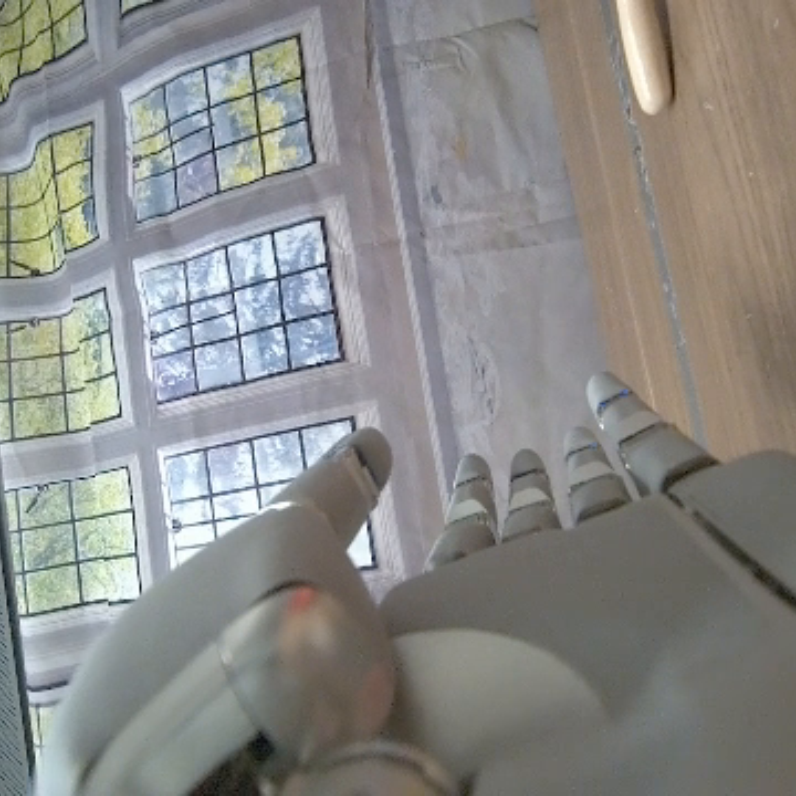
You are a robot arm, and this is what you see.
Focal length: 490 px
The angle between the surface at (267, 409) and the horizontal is 88 degrees.
